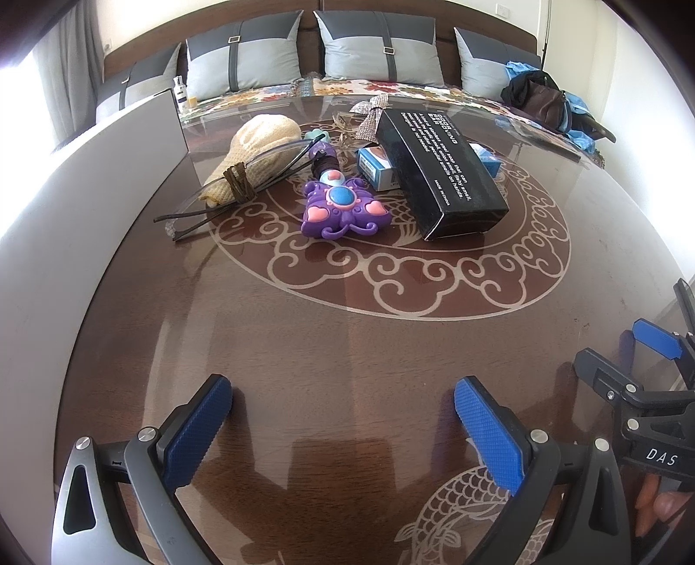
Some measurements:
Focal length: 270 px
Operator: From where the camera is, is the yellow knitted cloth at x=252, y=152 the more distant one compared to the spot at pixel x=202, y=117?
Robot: nope
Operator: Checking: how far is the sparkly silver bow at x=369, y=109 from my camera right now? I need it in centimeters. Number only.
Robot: 20.4
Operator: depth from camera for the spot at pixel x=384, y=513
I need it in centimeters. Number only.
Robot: 8.2
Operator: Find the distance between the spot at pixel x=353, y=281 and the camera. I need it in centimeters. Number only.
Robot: 14.8
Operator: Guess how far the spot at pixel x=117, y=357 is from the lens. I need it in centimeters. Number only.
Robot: 11.9
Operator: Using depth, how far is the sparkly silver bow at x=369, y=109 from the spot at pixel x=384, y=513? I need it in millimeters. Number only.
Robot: 293
